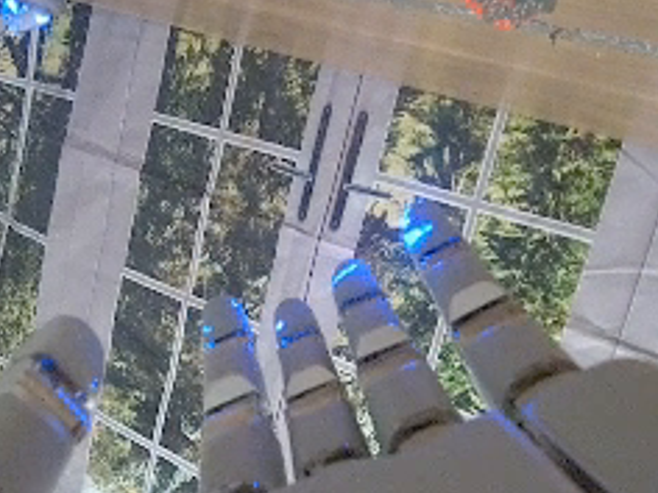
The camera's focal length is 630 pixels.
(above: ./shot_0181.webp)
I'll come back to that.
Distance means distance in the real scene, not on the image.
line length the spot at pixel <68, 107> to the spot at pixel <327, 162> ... 42.6cm
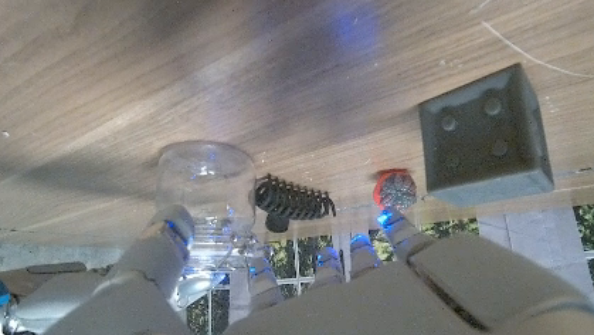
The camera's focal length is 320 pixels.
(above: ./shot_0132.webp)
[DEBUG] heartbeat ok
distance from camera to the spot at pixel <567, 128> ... 23.8cm
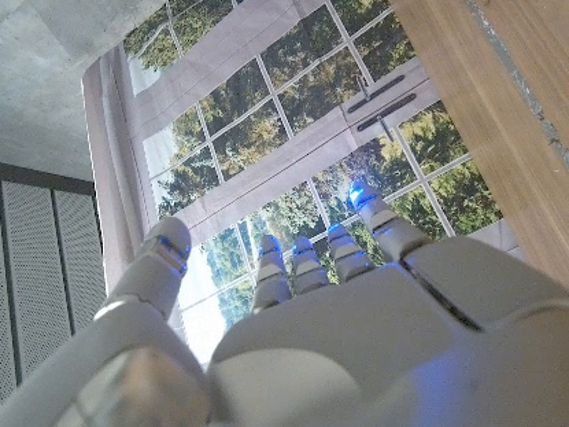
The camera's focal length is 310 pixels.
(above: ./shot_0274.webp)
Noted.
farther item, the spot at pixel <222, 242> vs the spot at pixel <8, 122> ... the spot at pixel <8, 122>
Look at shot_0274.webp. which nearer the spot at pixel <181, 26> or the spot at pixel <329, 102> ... the spot at pixel <329, 102>
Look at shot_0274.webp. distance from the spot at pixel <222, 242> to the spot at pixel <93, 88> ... 67.6cm
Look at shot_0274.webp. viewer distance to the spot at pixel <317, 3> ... 69.7cm
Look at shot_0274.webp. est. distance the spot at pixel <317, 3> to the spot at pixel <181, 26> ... 40.8cm
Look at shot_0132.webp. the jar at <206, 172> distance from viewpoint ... 23.0cm
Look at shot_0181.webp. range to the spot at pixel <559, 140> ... 61.3cm
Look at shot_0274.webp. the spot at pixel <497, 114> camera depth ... 35.7cm
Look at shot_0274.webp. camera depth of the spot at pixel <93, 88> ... 98.9cm
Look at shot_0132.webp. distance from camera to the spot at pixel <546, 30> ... 14.3cm
